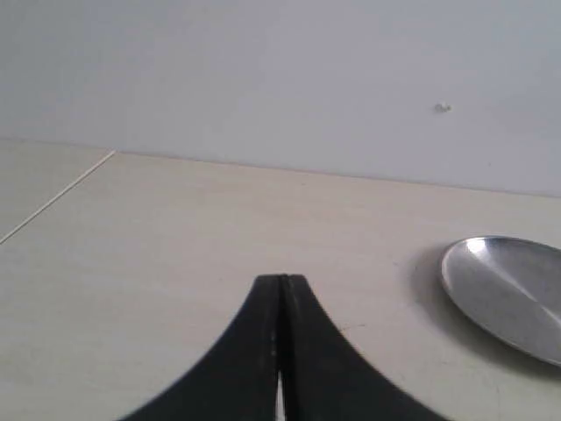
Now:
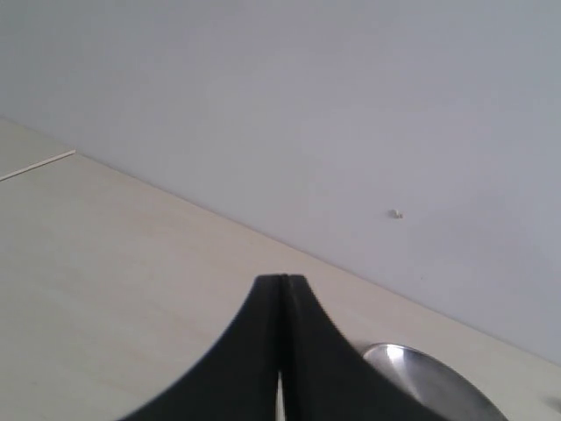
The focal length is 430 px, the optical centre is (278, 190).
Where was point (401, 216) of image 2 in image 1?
[448, 108]
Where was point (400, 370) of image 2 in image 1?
[486, 261]
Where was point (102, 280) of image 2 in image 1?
[172, 258]
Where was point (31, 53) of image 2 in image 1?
[40, 72]
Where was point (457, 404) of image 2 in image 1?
[557, 277]
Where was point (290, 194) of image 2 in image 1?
[326, 124]
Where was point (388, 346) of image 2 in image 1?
[468, 241]
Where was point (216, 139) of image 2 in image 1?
[236, 94]
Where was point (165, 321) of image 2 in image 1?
[239, 278]
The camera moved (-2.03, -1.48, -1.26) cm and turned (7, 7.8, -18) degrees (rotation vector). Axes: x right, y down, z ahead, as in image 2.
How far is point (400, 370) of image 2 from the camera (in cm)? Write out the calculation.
Match in image 1: (486, 261)
Lens distortion: small
Without the rotation = (486, 261) rotated by (-7, -7.8, 18) degrees = (386, 362)
Shift in x = 386 − 400 = -14 px
Pixels from centre = 386 − 278 = 108 px
Depth = (focal length × move right − pixels from centre × move ahead) ÷ shift = (430 × (-2.03) − 108 × (-1.26)) ÷ (-14) = (-872.9 − (-136.08)) ÷ (-14) = -736.82 ÷ (-14) = 52.6 cm
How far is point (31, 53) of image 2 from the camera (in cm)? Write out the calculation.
Match in image 1: (40, 72)
Lens distortion: small
Without the rotation = (40, 72) rotated by (-7, -7.8, 18) degrees = (13, 40)
Shift in x = 13 − 31 = -18 px
Pixels from centre = 13 − 278 = -265 px
Depth = (focal length × move right − pixels from centre × move ahead) ÷ shift = (430 × (-2.03) − (-265) × (-1.26)) ÷ (-18) = (-872.9 − 333.9) ÷ (-18) = -1206.8 ÷ (-18) = 67.0 cm
